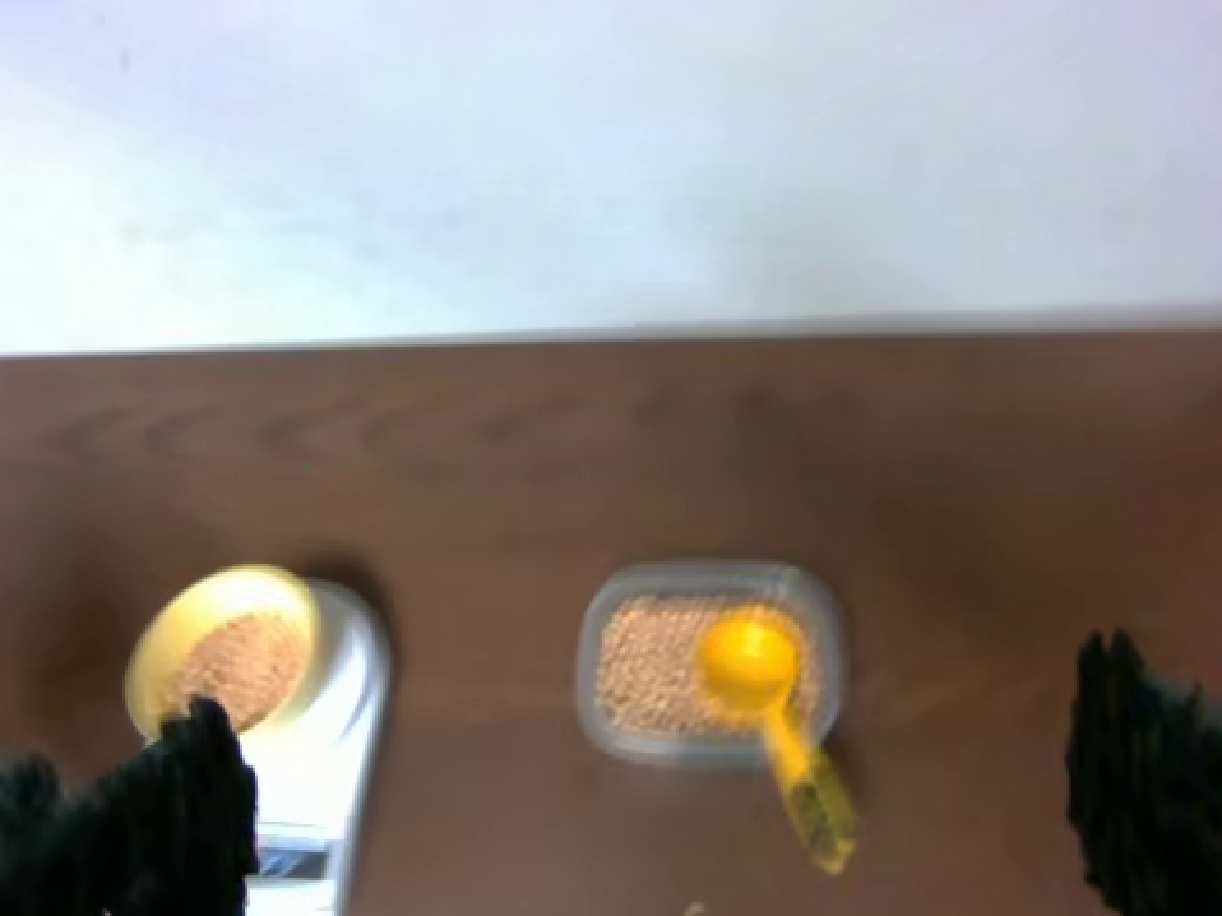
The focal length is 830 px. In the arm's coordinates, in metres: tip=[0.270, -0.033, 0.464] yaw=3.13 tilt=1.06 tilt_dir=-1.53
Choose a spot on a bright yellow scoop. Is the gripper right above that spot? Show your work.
Bright yellow scoop: pixel (751, 651)
Where the gripper would land: below the image
Error right in the image: about 0.042 m
Error up in the image: about 0.180 m
Image right, in the arm's axes = (cos(yaw), sin(yaw)) = (cos(3.13), sin(3.13)) = (-1.000, 0.012)
Image up, in the arm's axes = (-sin(yaw), cos(yaw)) = (-0.012, -1.000)
Move = error right * image right + error up * image up = 0.042 * (-1.000, 0.012) + 0.180 * (-0.012, -1.000) = (-0.044, -0.179) m
New position = tip + move = (0.270, -0.033) + (-0.044, -0.179) = (0.226, -0.212) m
Distance to move = sqrt((-0.044)^2 + (-0.179)^2) = 0.184 m
Lined up (within 0.02 m)? 0.184 >= 0.02, so no
